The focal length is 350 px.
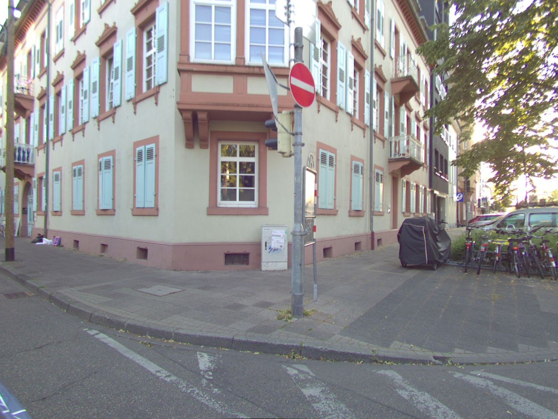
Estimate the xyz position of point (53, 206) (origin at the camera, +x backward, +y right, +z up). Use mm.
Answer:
(-14455, -9600, 124)

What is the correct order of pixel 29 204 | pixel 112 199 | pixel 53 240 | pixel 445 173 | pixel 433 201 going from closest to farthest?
pixel 112 199 → pixel 53 240 → pixel 29 204 → pixel 433 201 → pixel 445 173

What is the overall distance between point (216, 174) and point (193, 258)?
6.59ft

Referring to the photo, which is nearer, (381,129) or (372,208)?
(372,208)

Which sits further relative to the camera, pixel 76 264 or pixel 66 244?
pixel 66 244

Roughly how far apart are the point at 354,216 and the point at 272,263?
185 inches

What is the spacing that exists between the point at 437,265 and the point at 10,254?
1360 cm

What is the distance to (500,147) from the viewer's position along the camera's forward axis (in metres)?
11.8

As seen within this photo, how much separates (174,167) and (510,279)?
310 inches

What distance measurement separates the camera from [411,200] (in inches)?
746

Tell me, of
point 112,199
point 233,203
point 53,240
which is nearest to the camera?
point 233,203

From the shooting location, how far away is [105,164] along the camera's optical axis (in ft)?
35.1

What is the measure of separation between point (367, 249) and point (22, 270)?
10.5 metres

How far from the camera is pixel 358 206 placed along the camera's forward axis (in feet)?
38.8

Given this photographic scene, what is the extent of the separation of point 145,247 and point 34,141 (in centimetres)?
1291

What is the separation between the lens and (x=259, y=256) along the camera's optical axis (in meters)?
8.34

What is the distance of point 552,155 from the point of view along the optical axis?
22.9m

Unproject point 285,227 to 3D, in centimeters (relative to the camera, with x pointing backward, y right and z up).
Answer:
(-801, 14, -41)

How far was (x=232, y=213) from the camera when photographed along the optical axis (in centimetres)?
829

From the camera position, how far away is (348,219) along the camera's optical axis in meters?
11.3

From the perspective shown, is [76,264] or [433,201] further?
[433,201]

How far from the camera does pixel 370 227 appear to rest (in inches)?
521

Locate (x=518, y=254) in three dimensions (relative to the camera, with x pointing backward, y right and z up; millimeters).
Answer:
(-8064, 5409, -979)
